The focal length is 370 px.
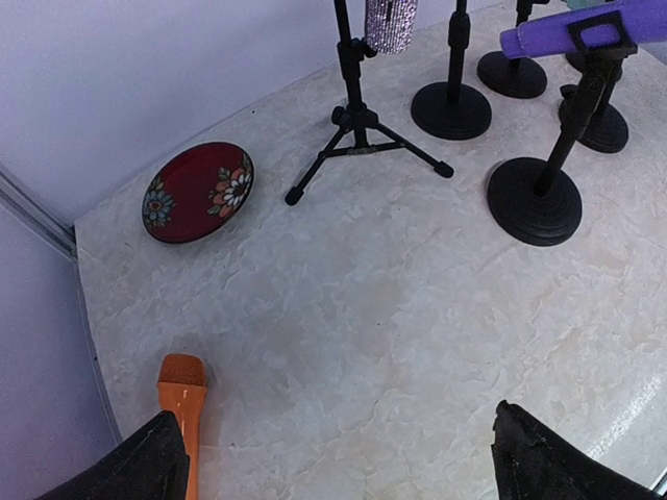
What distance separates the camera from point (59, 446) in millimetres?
260

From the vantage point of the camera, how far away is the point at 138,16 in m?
0.335

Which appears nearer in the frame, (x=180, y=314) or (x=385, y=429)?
(x=385, y=429)

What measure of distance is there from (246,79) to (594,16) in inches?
17.82

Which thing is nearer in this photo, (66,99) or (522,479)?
(522,479)

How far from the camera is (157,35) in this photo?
37.0 cm

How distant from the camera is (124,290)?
405 mm

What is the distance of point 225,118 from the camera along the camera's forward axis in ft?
1.720

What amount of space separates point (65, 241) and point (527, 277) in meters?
0.632

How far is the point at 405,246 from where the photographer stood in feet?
1.228

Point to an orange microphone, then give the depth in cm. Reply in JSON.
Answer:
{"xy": [179, 401], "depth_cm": 29.0}

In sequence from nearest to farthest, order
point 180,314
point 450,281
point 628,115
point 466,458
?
1. point 466,458
2. point 450,281
3. point 180,314
4. point 628,115

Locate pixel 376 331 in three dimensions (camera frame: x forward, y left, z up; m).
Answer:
(0.337, -0.039, -0.075)

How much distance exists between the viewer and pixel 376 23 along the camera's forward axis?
22.7cm

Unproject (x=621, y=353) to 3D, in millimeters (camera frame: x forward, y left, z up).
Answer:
(278, -285, -102)

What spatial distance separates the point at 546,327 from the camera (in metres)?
0.308

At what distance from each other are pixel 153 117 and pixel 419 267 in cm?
40.6
